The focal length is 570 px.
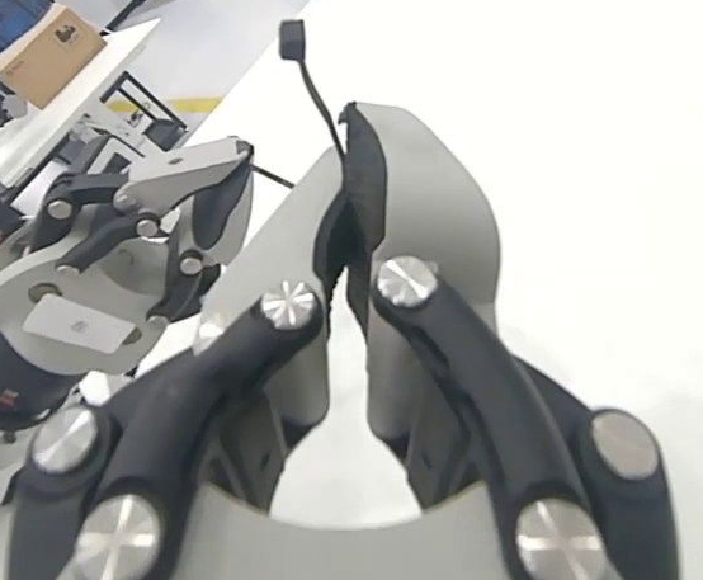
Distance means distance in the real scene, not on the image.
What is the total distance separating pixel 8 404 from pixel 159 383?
21.9 centimetres

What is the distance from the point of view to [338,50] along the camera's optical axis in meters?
0.553

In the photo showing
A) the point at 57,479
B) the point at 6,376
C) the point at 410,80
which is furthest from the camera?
the point at 410,80

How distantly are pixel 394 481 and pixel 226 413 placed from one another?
0.211 meters

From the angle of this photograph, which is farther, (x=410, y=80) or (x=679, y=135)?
(x=410, y=80)

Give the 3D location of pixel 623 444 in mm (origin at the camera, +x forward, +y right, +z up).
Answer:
(74, 34, -18)

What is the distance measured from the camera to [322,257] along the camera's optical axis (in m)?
0.104

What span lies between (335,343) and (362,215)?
24.1cm

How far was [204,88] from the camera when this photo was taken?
2.742 m

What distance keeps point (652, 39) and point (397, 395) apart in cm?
31.6

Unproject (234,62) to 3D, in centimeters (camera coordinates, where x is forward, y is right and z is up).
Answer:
(266.5, -58.5, 113.2)

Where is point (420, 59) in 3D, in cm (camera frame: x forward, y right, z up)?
(45.1, 5.9, 19.8)

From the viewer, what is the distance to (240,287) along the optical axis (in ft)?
0.315

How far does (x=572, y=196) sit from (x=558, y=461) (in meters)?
0.250

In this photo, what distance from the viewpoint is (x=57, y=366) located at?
0.257 metres

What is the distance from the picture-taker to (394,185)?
0.102 m

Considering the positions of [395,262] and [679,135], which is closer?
[395,262]

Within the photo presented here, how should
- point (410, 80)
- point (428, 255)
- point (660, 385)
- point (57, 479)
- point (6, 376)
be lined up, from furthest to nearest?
point (410, 80) → point (6, 376) → point (660, 385) → point (428, 255) → point (57, 479)

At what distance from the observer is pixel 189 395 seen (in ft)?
0.263

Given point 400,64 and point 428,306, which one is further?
point 400,64

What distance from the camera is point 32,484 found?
76mm

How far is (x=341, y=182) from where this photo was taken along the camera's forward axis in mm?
115

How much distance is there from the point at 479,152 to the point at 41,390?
26.2 cm
